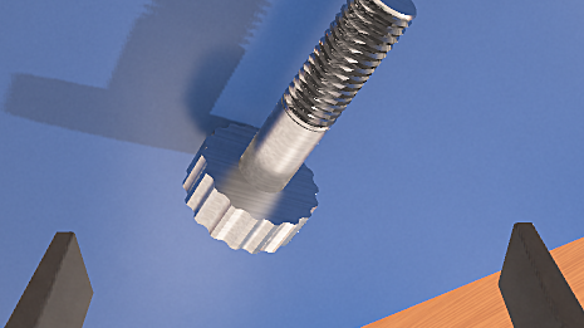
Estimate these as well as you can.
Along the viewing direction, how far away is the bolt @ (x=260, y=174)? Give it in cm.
21.2

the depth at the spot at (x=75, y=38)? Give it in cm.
20.1

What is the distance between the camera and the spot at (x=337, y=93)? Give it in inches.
7.5

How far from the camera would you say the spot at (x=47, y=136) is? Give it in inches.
9.1

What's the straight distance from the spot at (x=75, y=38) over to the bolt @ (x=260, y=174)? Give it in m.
0.076

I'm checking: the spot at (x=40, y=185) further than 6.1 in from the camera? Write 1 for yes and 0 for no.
1

